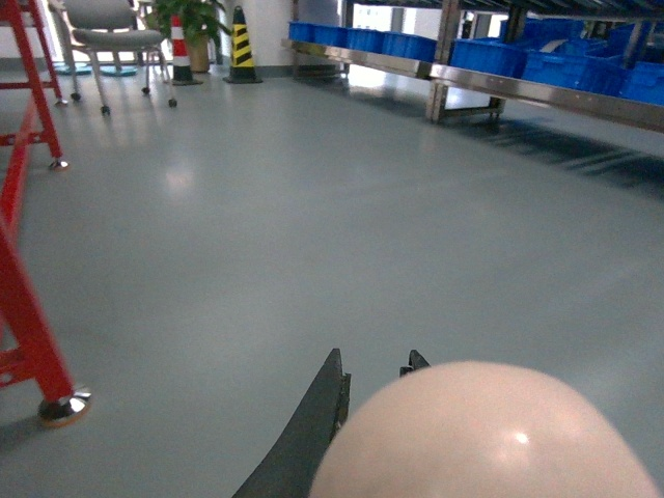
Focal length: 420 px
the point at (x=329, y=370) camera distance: 148 millimeters
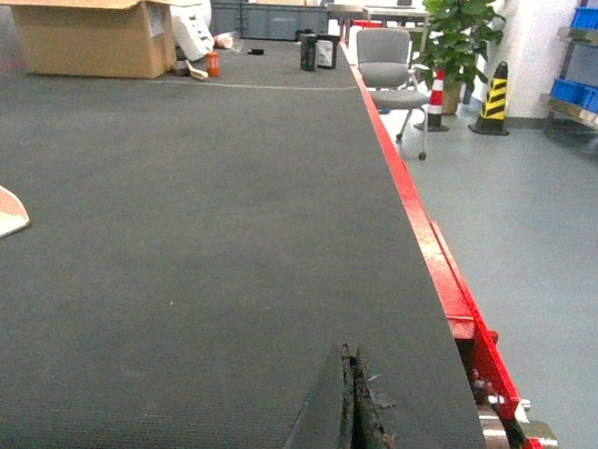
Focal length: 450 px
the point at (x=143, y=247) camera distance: 565 millimeters
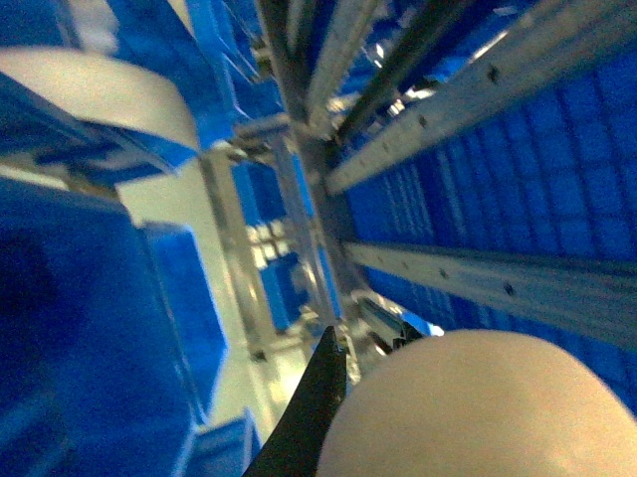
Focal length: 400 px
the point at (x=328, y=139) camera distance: 841 millimeters
